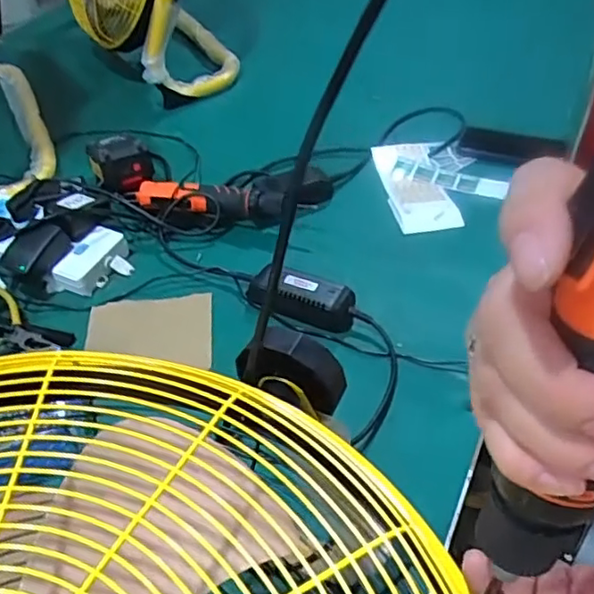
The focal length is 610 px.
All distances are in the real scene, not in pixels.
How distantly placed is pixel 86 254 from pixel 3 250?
0.340 feet

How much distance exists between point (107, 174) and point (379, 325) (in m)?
0.458

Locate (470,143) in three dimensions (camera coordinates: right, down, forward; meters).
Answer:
(0.287, -0.254, 1.011)

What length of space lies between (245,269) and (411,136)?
1.698 ft

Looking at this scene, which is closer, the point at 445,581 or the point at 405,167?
the point at 445,581

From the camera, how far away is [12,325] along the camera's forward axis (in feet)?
2.363

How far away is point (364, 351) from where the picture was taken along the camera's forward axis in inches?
27.48

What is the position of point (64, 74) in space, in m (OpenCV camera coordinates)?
(-0.460, -0.441, 1.211)

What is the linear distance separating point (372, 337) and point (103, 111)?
2.492 ft

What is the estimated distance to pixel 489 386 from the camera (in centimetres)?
19.3

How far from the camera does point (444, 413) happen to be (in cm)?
63.4

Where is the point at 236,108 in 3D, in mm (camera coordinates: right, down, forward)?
(-115, -360, 1167)

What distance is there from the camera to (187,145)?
1039 millimetres

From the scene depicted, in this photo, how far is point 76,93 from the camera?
1.196m

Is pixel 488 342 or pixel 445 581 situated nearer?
pixel 488 342

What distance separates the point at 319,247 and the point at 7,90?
70.1 cm

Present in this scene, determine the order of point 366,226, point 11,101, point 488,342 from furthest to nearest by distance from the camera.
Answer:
1. point 11,101
2. point 366,226
3. point 488,342

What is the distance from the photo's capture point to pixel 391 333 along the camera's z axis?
713mm

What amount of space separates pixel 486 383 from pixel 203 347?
21.86 inches

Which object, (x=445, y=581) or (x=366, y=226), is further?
(x=366, y=226)

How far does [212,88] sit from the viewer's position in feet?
3.747

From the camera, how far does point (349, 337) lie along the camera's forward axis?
2.339 ft

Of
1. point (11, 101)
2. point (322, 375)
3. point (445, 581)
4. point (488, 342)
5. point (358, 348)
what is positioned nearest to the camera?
point (488, 342)
